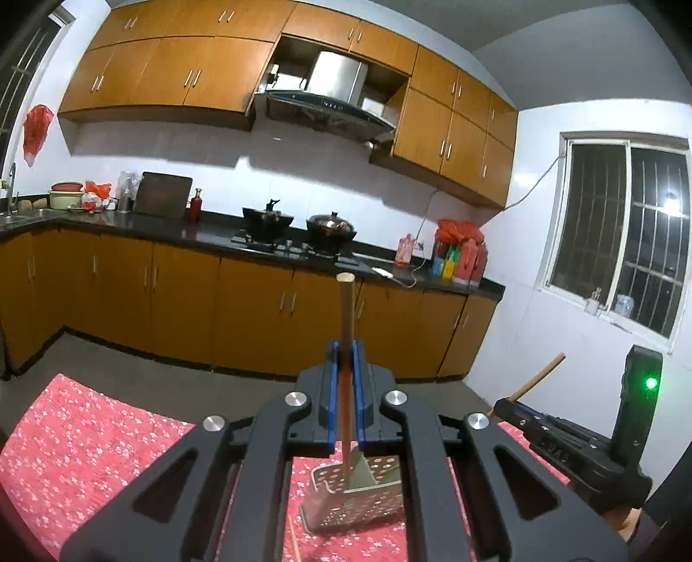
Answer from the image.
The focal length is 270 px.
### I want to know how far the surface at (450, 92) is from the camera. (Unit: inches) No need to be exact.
57 inches

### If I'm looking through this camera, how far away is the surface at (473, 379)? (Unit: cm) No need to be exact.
189 centimeters

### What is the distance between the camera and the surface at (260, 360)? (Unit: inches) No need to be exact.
56 inches

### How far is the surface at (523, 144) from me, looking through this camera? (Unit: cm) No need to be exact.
164 centimeters

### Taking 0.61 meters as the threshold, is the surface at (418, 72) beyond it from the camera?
Yes

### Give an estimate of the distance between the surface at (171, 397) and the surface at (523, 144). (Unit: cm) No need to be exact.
301 centimeters

